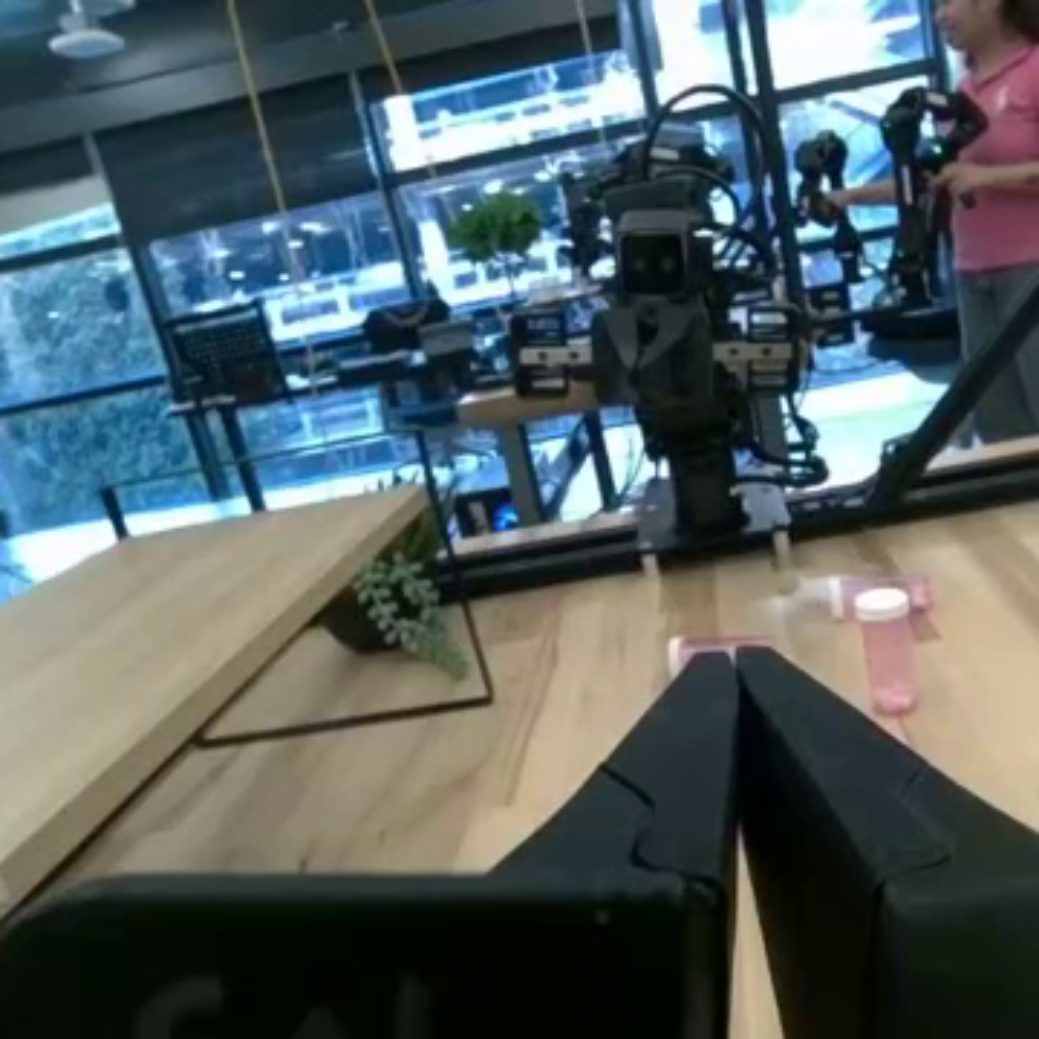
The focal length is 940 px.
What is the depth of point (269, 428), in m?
4.28
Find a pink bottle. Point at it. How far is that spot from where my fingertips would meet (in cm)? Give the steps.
Where the fingertips would meet: at (728, 692), depth ≈ 11.0 cm
Pink bottle: at (884, 607), depth ≈ 46.5 cm
Forward = object depth - fingertip depth = 46.5 - 11.0 = 35.5 cm
Right of the fingertips ≈ 11.1 cm
Down from the fingertips ≈ 2.0 cm
Distance = sqrt(forward^2 + right^2 + down^2) = sqrt(35.5^2 + 11.1^2 + 2.0^2) = 37.2 cm
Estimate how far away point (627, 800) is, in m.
0.07
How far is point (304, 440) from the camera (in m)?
4.29
